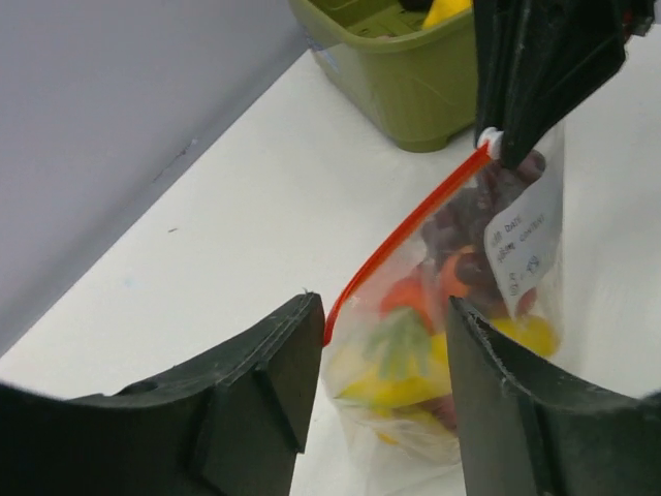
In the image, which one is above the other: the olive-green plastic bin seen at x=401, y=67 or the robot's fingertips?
the olive-green plastic bin seen at x=401, y=67
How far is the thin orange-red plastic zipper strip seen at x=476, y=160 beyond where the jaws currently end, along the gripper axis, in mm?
106mm
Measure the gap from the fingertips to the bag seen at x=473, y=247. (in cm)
10.2cm
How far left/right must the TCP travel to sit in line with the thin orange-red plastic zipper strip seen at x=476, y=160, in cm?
right by 4.6cm
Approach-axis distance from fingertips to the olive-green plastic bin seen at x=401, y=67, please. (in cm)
36.0cm
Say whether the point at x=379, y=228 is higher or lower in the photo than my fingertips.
higher
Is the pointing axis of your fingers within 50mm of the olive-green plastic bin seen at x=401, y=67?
no
